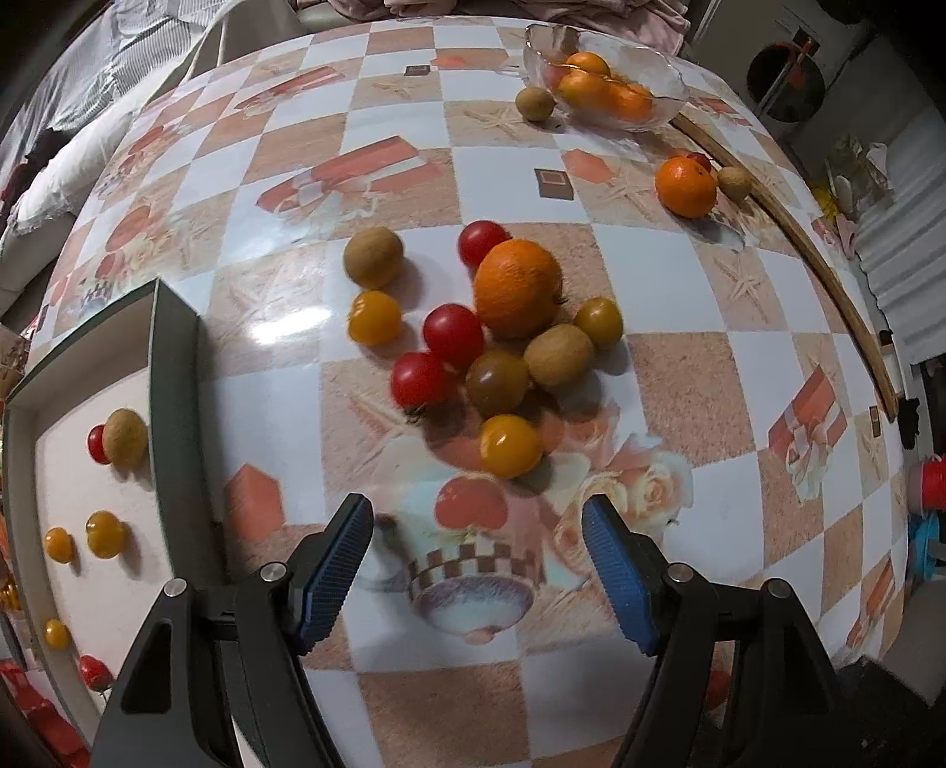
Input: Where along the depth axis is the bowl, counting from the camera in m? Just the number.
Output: 0.172
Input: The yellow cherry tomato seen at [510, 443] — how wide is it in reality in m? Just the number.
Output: 0.021
